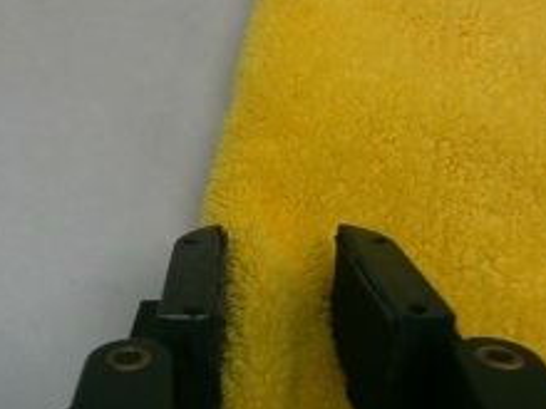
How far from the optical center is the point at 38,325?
3.99 inches

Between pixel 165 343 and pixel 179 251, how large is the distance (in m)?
0.020

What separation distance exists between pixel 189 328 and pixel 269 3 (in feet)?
0.317

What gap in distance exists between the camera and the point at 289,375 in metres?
0.087

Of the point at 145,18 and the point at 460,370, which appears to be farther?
the point at 145,18

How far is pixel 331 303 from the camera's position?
3.72 inches

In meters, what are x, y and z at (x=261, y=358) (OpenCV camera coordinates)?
(-0.002, 0.025, 0.087)

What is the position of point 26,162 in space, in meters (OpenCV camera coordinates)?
(-0.055, -0.009, 0.117)

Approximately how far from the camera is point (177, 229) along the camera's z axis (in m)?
0.118

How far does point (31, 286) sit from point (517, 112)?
0.112 m

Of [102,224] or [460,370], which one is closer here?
[460,370]

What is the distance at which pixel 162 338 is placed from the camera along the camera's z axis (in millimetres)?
67

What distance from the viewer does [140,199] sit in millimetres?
120

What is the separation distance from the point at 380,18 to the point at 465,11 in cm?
2.4

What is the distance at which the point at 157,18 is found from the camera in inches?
5.75

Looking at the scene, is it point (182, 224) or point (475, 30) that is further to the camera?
point (475, 30)

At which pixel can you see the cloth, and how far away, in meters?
(512, 125), 0.123 meters

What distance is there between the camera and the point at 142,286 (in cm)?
11.0
